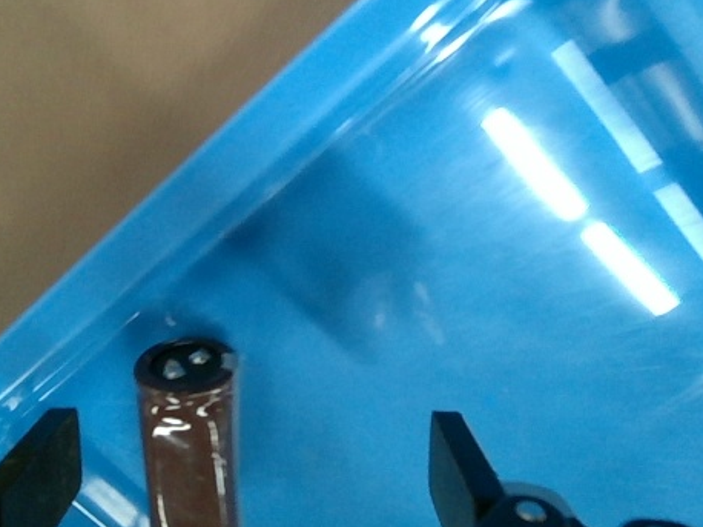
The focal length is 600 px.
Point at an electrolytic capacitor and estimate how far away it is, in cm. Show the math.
Position in the image: (191, 447)
Edges: (144, 449), (236, 448)
Size in the image = √((236 - 144)² + (449 - 448)²) = 92 px
Real size ≈ 2.5 cm
Distance from the camera = focal length · real size / size in the image = 600 · 2.5 / 92 = 16.3 cm
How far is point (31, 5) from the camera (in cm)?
15.7
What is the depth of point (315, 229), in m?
0.17
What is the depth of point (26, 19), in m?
0.16
